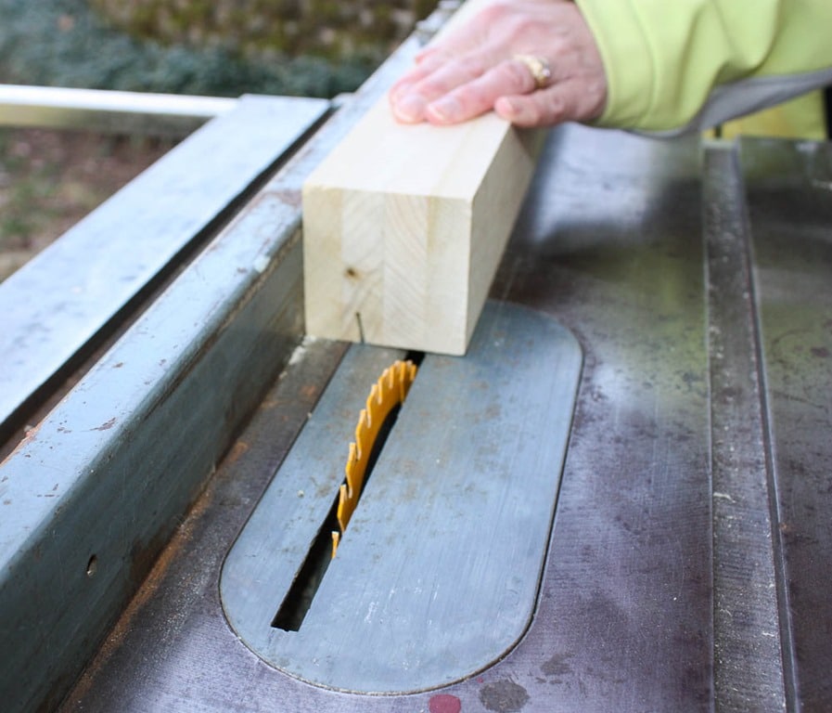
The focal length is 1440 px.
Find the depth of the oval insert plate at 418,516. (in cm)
59.6
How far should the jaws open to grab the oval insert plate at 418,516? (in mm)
119
